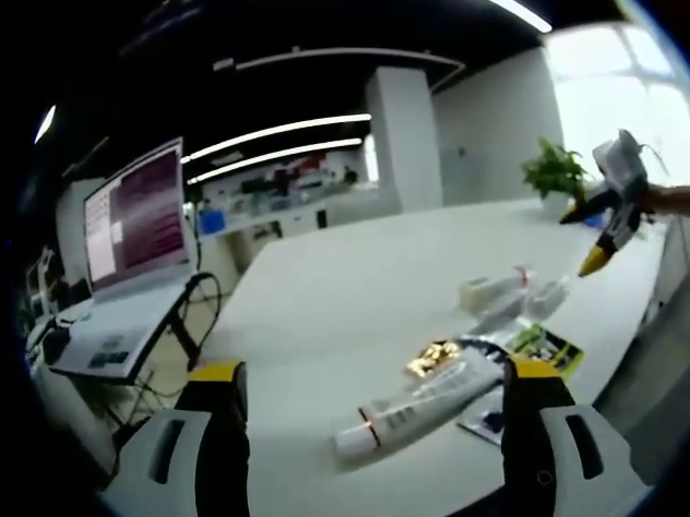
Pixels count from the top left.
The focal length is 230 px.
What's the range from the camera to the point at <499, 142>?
2027 mm
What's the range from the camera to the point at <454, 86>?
2310 mm
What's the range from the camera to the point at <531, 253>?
454 mm
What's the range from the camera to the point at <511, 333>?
239 mm
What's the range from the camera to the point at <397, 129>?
2412 mm
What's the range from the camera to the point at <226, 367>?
88 mm
